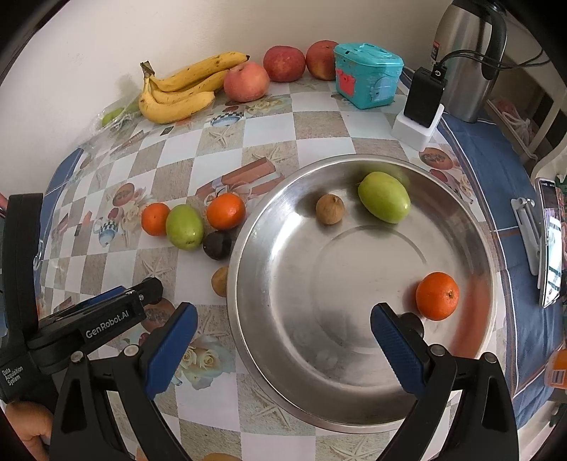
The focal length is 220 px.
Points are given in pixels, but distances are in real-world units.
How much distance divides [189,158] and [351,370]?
0.983 feet

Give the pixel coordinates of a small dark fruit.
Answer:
(411, 322)

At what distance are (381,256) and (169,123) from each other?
38.7cm

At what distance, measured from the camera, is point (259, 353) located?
0.463ft

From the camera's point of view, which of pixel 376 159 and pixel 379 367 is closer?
pixel 379 367

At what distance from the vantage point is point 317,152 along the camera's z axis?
0.227 meters

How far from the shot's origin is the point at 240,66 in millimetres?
245

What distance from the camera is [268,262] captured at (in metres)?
0.182

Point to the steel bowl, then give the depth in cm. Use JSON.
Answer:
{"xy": [269, 213], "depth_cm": 17.8}

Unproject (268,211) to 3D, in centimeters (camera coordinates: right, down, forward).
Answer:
(-1.2, -2.7, 17.7)

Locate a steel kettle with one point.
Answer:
[462, 79]

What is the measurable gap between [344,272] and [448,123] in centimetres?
30.4

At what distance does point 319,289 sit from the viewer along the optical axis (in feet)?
0.579

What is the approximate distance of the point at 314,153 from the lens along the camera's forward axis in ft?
0.745

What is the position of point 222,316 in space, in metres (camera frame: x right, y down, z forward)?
(-0.054, 0.064, 0.180)

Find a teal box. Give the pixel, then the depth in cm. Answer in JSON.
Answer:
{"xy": [369, 75], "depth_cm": 19.4}

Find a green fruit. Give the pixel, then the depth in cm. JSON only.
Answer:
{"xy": [385, 197], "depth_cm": 16.3}

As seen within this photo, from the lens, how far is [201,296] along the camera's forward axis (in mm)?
189

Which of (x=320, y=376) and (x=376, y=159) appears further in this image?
(x=376, y=159)

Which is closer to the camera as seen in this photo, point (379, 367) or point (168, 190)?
point (379, 367)

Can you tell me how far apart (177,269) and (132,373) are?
164mm

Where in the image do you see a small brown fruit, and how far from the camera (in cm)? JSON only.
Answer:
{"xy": [330, 209], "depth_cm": 17.8}

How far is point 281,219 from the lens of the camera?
7.34 inches
